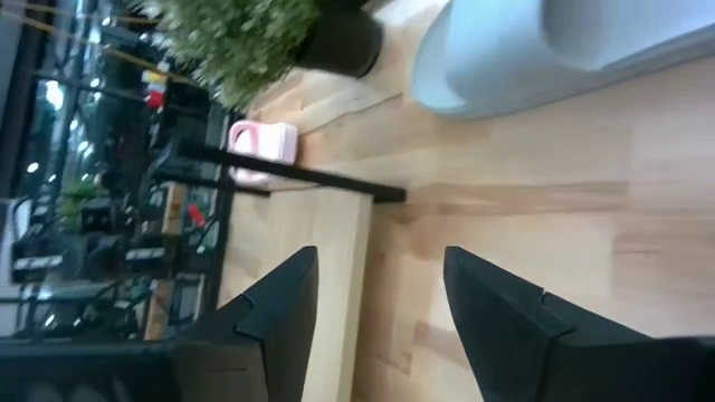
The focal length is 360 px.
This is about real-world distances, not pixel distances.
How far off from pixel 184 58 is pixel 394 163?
0.20m

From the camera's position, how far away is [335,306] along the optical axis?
285 mm

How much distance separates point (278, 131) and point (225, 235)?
347 millimetres

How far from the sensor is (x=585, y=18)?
182 mm

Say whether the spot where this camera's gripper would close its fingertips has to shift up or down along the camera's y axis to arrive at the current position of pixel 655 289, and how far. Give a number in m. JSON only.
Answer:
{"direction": "down", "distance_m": 0.024}

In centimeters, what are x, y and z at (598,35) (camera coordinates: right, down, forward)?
(11.9, -8.0, 17.6)

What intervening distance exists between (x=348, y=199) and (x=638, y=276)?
193 millimetres

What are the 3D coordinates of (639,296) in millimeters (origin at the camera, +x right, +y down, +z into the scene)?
(133, 46, 168)

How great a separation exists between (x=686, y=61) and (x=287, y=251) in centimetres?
33.4

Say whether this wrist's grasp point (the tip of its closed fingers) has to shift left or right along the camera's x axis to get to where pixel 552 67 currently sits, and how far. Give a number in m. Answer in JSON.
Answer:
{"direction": "right", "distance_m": 0.082}

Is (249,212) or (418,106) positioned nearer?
(418,106)

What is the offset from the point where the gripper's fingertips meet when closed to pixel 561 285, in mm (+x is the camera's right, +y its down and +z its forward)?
(102, 29, 88)

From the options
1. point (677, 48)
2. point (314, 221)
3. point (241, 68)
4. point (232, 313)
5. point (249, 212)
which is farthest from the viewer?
point (249, 212)

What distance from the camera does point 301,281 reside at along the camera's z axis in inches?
3.05

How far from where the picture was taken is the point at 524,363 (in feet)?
0.22

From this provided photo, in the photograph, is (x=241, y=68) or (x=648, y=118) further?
(x=241, y=68)

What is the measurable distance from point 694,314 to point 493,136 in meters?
0.14

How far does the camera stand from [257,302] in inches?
2.67

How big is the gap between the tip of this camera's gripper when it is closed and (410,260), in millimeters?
191

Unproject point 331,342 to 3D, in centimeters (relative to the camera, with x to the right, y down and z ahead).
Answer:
(-1.9, 11.2, 28.2)

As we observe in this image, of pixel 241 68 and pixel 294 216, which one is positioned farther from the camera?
pixel 294 216

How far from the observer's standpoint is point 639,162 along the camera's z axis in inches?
6.92

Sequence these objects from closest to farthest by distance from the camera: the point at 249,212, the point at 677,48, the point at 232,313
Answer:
the point at 232,313
the point at 677,48
the point at 249,212

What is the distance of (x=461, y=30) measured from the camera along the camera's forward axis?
7.98 inches

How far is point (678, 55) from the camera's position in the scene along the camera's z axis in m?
0.16

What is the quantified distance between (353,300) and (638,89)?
21.5cm

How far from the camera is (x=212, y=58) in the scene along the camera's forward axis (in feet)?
0.94
